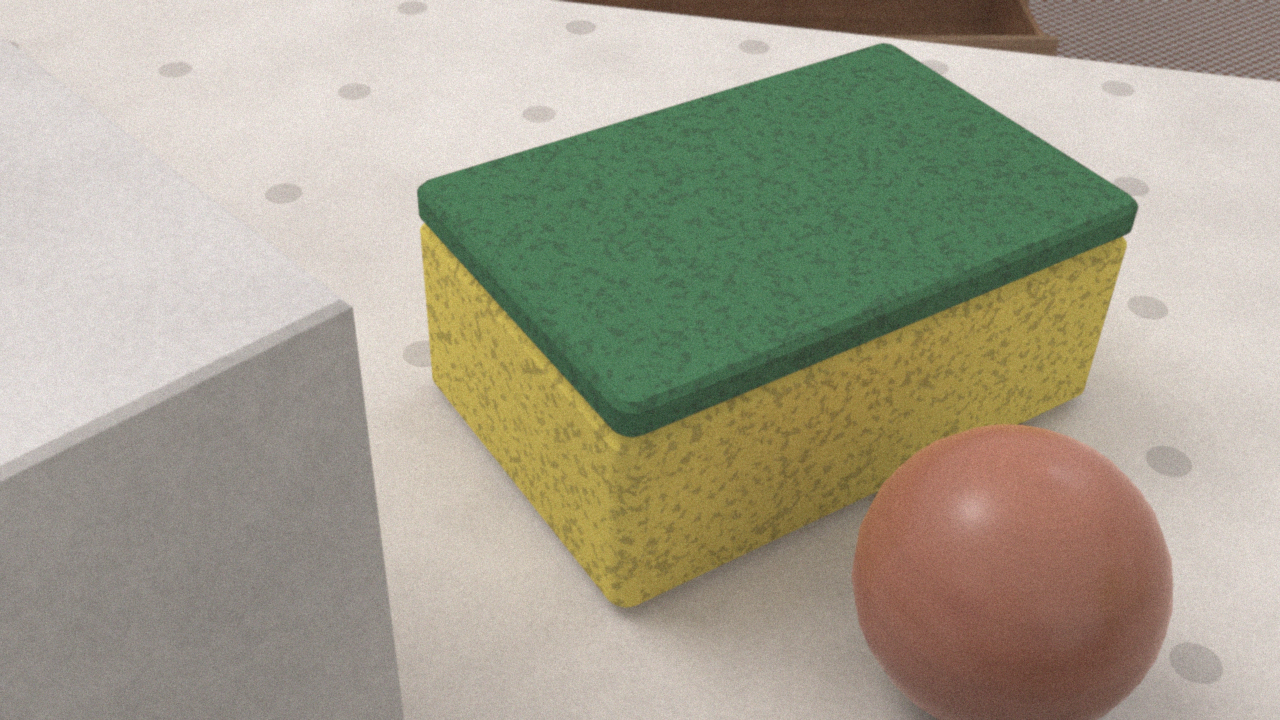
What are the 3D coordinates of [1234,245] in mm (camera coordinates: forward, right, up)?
(281, 115, 22)

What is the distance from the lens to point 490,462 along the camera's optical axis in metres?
0.229

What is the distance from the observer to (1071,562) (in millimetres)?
167

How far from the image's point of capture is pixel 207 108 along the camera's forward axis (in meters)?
0.310

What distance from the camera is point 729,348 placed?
0.622ft

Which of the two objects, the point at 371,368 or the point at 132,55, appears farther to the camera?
the point at 132,55

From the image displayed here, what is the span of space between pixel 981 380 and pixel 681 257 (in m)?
0.053

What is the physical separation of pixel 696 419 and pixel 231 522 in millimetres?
72

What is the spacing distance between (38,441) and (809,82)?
0.159 metres

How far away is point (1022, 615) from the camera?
0.167m

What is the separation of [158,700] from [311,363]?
0.037 meters

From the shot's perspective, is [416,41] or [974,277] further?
[416,41]

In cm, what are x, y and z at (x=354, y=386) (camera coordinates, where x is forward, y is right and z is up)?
(13.7, -2.7, -0.3)

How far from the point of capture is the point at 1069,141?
309 millimetres

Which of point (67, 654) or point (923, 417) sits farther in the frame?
point (923, 417)

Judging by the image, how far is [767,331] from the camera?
19.2 cm

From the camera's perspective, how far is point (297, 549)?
14.3 centimetres
